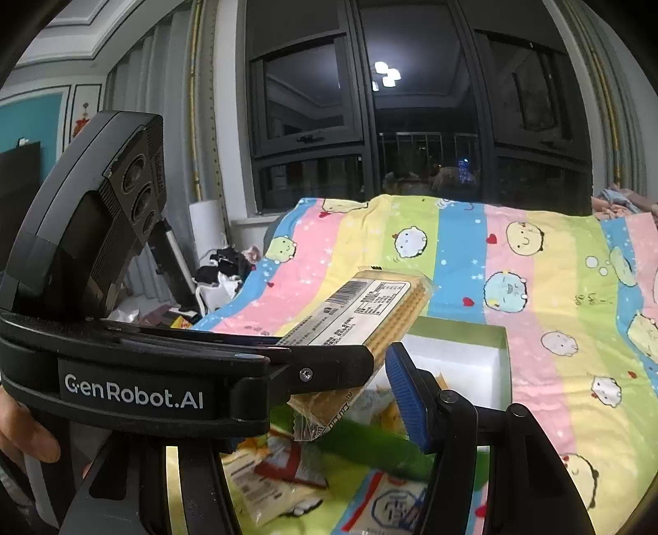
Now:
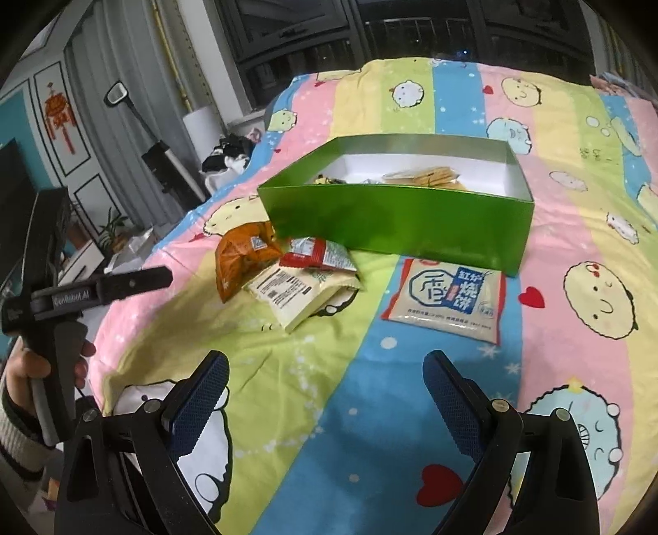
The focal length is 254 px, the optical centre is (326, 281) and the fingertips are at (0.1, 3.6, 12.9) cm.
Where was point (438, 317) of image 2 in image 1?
out of view
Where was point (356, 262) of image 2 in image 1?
[327, 472]
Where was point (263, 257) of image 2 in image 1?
[240, 446]
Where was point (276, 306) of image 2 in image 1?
[248, 502]
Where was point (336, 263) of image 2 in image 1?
[307, 476]
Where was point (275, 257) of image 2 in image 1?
[251, 447]
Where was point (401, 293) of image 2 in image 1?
[364, 510]
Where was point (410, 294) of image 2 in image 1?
[371, 514]
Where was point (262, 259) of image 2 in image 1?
[238, 447]
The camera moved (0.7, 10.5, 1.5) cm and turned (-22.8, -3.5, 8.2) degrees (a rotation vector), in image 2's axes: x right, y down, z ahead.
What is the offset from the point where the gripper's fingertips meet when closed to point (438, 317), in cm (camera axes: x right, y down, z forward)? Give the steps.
Match in image 1: out of view, so can't triangulate
Depth by eye: about 16.2 cm
Right of the camera: about 7.7 cm
Down from the camera: about 2.5 cm
From the fingertips = (right, down, depth) - fingertips = (7.7, 2.5, 16.2) - (0.1, 3.6, 12.9) = (7.6, -1.1, 3.3) cm
If I closed now, would that point be between the fingertips? no
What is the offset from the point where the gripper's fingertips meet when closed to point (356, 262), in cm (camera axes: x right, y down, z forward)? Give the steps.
Match in image 1: (327, 472)
Lens distortion: too large to triangulate
Depth by eye: about 24.3 cm
Right of the camera = (x - centre x) * depth / focal length = (356 - 326) * 24.3 / 254 = 2.9 cm
Down from the camera = (y - centre y) * depth / focal length = (262 - 281) * 24.3 / 254 = -1.8 cm
From the fingertips = (right, down, depth) - fingertips = (2.9, -1.8, 24.3) - (0.1, 3.6, 12.9) = (2.8, -5.4, 11.4) cm
If I closed now, would that point be between the fingertips? no
